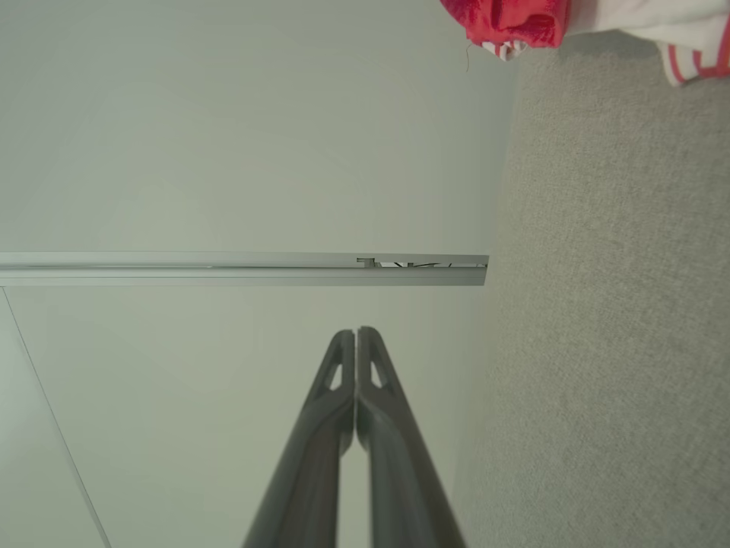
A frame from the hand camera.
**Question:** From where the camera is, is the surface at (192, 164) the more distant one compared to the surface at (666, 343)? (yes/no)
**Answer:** yes

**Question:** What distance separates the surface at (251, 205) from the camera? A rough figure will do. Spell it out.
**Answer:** seventy-two centimetres

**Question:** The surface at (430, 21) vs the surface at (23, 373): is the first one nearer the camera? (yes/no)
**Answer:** yes

